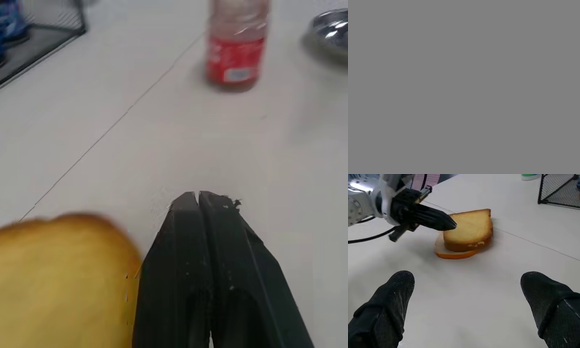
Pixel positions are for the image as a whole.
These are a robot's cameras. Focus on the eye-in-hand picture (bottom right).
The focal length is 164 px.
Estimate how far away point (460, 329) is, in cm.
22.2
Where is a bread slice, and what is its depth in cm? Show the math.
Pixel: (471, 227)
Endpoints: (442, 235), (493, 227)
Size in pixels = √((493 − 442)² + (235 − 227)²) = 52 px
True size ≈ 10.6 cm
Depth = focal length × true size / size in pixels = 164 × 10.6 / 52 = 33.4 cm
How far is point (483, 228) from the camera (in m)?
0.34
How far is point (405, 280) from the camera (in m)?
0.09
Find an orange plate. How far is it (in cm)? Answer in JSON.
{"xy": [451, 254], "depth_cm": 32.8}
